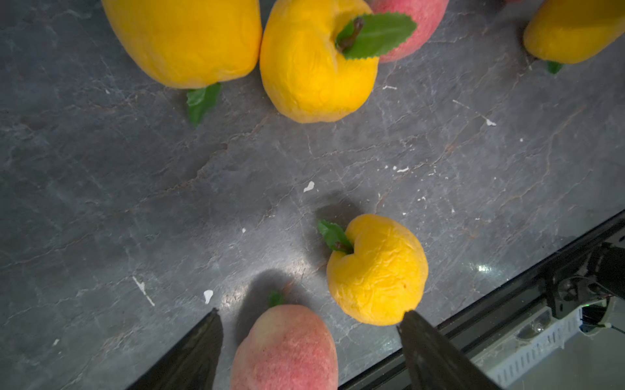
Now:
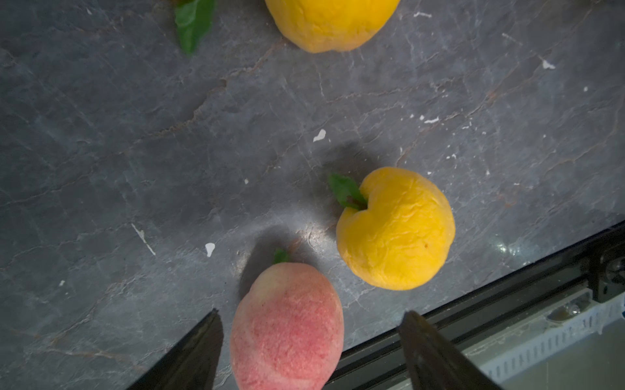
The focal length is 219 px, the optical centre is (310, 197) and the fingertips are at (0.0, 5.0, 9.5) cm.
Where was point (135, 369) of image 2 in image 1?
out of view
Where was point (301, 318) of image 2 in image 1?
[300, 360]
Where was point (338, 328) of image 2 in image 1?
[333, 366]
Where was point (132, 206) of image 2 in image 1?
[135, 259]
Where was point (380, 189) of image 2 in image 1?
[363, 236]
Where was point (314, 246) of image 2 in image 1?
[306, 286]
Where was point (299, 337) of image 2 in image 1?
[299, 379]
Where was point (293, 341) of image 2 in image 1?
[293, 383]
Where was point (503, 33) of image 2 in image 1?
[453, 100]
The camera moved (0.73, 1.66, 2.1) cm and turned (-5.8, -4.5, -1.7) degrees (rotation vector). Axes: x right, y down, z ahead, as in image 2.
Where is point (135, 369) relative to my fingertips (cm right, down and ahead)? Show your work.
Match in image 1: out of view, so can't triangulate
Depth by eye ≈ 17.3 cm
Right of the camera ≈ -13.9 cm
Down from the camera ≈ 12.8 cm
From the fingertips = (right, down, depth) - fingertips = (-13.9, 12.8, 17.3) - (0.0, 5.0, 9.5) = (-13.9, 7.8, 7.8) cm
Between the fingers? no
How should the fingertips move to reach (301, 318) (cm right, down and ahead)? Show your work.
Match in image 1: (300, 360)
Lens distortion: small
With the camera's turn undone = (300, 360) rotated by (5.8, 4.5, 1.7) degrees = (313, 328)
Disparity in x = 313 - 301 = 12 px
Pixels from centre = 313 - 310 = 3 px
Depth = (focal length · move right - pixels from centre · move ahead) / disparity = (219 · 0.73 - 3 · 2.1) / 12 = (159.87 - 6.3) / 12 = 153.57 / 12 = 12.8 cm
Right of the camera ≈ -0.5 cm
Down from the camera ≈ 6.6 cm
From the fingertips = (right, down, depth) - fingertips = (-0.5, 6.6, 12.8) - (0.0, 5.0, 9.5) = (-0.5, 1.6, 3.3) cm
Between the fingers? no
